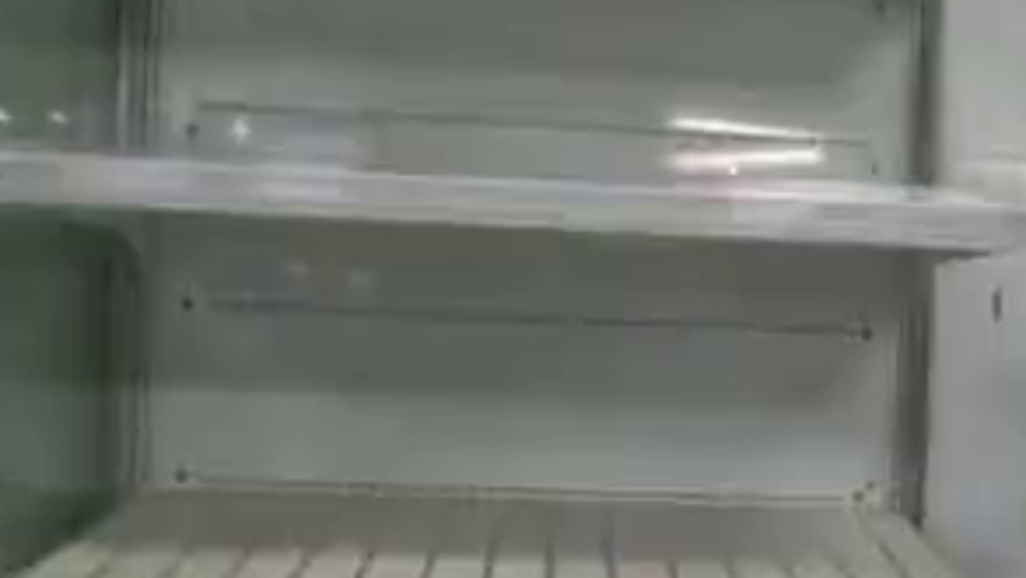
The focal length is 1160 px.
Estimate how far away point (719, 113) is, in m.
1.367
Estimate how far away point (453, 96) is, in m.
1.332
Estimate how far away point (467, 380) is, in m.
1.349
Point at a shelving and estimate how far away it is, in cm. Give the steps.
Location: (232, 569)
Opposite edges: (37, 565), (954, 575)
Apparent size = √((954 − 37)² + (575 − 565)²) = 917 px
Real size ≈ 87.3 cm
Distance = focal length × real size / apparent size = 1160 × 87.3 / 917 = 110.4 cm
